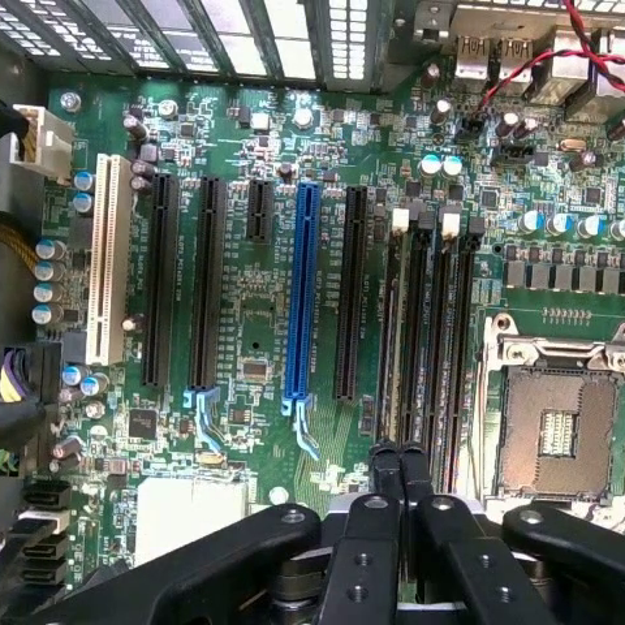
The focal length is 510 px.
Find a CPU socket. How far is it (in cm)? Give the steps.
Pixel: (554, 431)
Endpoints: (552, 495), (563, 371)
Apparent span = sqrt((563 - 552)^2 + (495 - 371)^2) = 124 px
Physical span: about 5.5 cm
Distance = focal length * physical span / apparent span = 510 * 5.5 / 124 = 22.6 cm
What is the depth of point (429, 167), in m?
0.214
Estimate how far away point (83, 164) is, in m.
0.218
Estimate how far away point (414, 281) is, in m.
0.220
